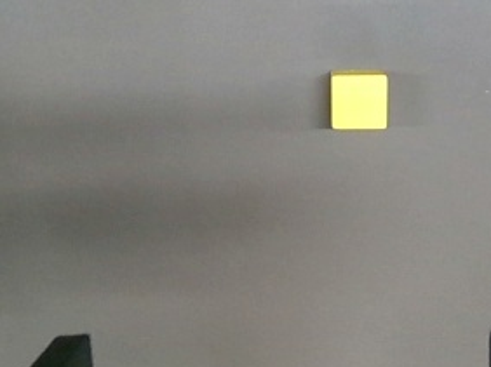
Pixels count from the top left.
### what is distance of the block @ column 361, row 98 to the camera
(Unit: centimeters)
61.8

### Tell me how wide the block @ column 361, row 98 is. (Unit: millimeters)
56

